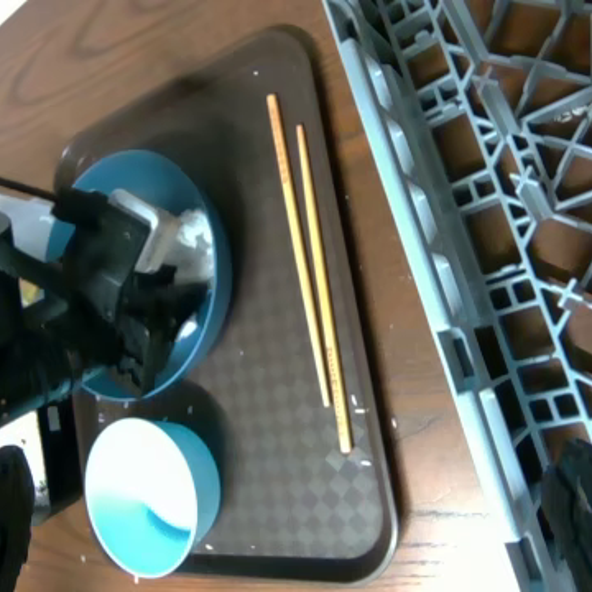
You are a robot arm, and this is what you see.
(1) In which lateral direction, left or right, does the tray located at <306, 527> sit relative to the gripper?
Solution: right
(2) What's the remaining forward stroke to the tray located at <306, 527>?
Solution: 20.8 cm
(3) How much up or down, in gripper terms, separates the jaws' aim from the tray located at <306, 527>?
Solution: 24.1 cm down
